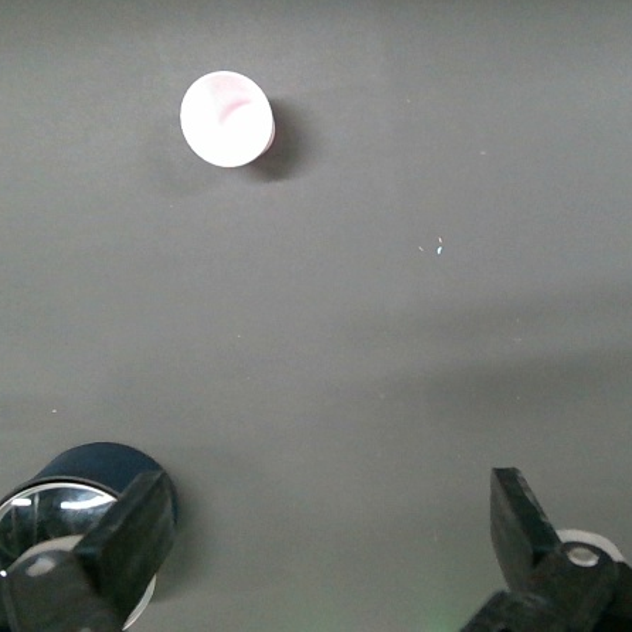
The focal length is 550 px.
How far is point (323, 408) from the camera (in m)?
0.594
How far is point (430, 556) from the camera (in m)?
0.633
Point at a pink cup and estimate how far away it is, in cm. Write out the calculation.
Position in the image: (227, 119)
Edge pixels: (217, 73), (236, 166)
Size in pixels = √((236 - 217)² + (166 - 73)²) = 95 px
True size ≈ 7.9 cm
Distance from the camera = focal length × true size / size in pixels = 550 × 7.9 / 95 = 45.7 cm
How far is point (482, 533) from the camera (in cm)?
62.7
